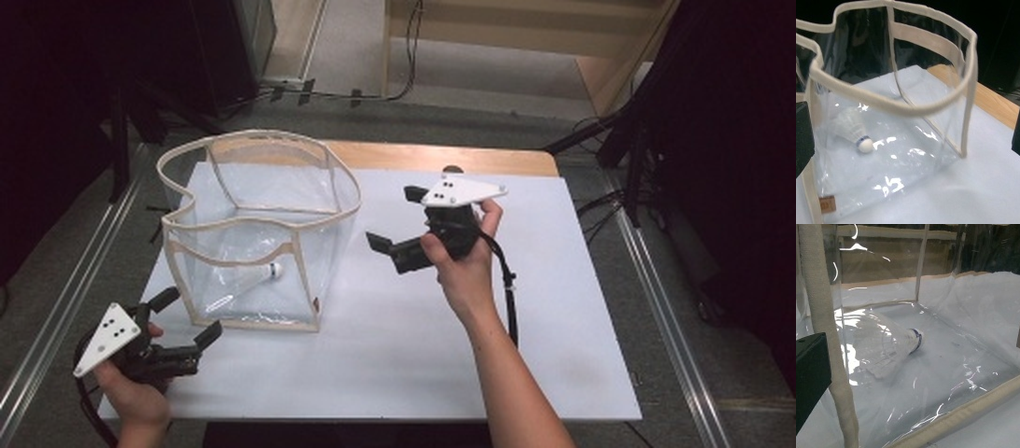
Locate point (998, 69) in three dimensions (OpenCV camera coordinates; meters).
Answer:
(0.643, -0.304, 1.479)

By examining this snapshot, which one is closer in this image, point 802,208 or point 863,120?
point 802,208

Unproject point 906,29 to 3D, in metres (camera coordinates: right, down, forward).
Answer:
(-0.003, -0.134, 0.330)

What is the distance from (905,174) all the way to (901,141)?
2.74 inches

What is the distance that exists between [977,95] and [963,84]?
1.258 ft

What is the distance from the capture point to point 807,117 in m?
0.083

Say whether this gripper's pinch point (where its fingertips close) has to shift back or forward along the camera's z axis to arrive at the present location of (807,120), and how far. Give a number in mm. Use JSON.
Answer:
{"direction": "back", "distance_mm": 29}

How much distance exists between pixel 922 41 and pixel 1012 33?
1214 mm

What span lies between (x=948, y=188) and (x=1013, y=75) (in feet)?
4.586

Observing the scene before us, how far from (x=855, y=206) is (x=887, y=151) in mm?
104

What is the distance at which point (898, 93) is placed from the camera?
18.83 inches

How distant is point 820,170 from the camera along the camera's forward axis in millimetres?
322

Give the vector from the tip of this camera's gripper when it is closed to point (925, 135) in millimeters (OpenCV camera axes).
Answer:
(28, 36, 268)

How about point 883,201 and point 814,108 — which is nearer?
point 814,108

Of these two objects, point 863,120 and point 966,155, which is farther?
point 863,120

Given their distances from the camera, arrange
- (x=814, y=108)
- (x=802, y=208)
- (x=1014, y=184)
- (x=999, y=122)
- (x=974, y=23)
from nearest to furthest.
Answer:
(x=814, y=108) < (x=802, y=208) < (x=1014, y=184) < (x=999, y=122) < (x=974, y=23)

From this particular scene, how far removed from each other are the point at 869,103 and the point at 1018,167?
298mm

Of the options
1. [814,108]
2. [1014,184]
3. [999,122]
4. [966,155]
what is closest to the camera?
[814,108]

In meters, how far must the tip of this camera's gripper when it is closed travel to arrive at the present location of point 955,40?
0.196

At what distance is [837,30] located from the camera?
33.1cm

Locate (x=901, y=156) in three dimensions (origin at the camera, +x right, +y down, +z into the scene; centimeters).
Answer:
(-1.1, 7.5, 34.4)

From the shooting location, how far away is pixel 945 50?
0.988ft

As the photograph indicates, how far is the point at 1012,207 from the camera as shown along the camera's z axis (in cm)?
28.2

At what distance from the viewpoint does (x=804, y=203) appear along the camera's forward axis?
0.279 meters

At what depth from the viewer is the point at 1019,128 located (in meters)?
0.091

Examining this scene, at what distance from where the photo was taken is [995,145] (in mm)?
365

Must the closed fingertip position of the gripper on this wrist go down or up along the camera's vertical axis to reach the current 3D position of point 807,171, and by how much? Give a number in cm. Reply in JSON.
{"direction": "down", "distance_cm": 5.2}
